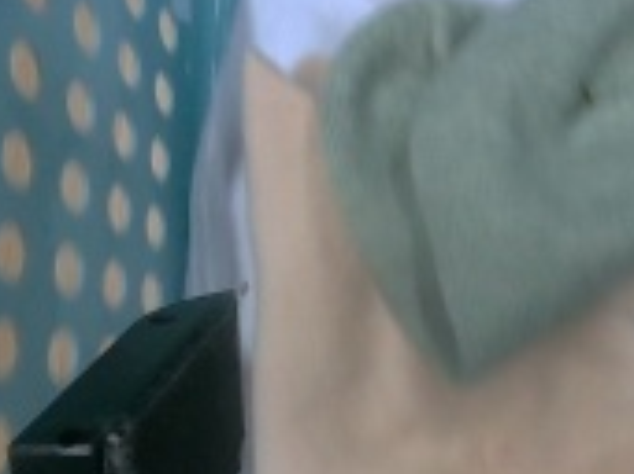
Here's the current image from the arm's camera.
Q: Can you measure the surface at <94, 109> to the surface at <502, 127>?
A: 3.0 in.
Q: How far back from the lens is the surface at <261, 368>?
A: 6.2 in.
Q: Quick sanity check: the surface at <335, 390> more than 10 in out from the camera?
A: No.
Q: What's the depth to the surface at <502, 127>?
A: 5.8 in.
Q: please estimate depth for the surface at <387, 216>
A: 6.1 in.
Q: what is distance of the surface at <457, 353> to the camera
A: 5.9 in.
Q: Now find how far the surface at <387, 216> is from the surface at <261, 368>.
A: 1.5 in.
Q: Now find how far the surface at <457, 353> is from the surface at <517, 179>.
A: 1.4 in.
